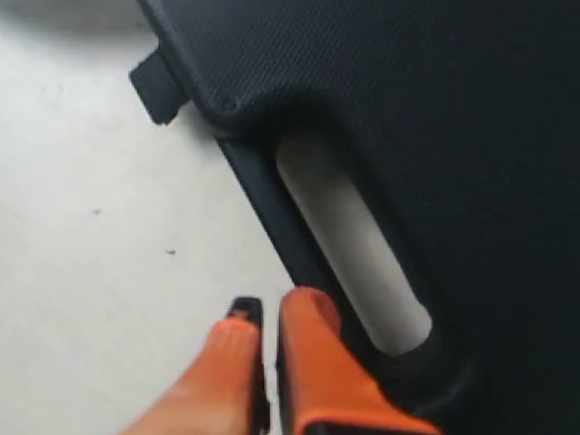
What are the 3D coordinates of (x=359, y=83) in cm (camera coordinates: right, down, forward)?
(2.3, -4.4, 17.8)

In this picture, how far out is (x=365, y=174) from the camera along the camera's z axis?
18.2cm

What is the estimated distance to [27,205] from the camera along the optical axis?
0.251m

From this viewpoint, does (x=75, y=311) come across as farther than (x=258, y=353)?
Yes

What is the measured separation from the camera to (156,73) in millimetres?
204

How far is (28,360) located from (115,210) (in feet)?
0.259

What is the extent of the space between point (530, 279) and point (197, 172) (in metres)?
0.137

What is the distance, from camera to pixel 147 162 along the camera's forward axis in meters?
0.242

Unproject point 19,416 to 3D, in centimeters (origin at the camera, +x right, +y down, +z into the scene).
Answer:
(-12.2, 8.9, 25.1)

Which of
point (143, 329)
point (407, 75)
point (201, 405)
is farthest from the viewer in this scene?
point (143, 329)

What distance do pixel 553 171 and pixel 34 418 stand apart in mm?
236

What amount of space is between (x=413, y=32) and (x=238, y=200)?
0.100 meters

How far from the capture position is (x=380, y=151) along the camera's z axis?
17.9 centimetres

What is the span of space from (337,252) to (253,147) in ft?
0.205

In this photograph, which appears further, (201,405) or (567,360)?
(567,360)

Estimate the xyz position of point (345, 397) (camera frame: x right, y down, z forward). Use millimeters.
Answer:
(8, 25, 80)

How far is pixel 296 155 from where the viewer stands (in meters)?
0.231

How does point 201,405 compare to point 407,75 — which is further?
point 407,75

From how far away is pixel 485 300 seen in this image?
18.0cm

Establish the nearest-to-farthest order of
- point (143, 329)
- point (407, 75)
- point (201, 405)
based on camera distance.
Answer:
point (201, 405) < point (407, 75) < point (143, 329)

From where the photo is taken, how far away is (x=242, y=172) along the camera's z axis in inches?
7.59

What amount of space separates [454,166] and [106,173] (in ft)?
0.495

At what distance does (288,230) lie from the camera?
192 mm
